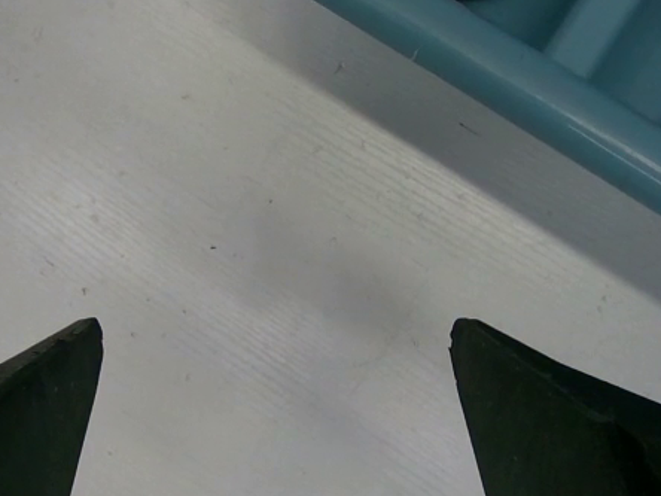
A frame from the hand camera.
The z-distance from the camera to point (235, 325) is 27.1 cm.
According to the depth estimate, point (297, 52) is 26.0 cm from the camera.
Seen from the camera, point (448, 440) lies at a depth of 27.3 cm.
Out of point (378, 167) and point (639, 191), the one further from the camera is point (378, 167).
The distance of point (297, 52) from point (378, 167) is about 6.3 cm.
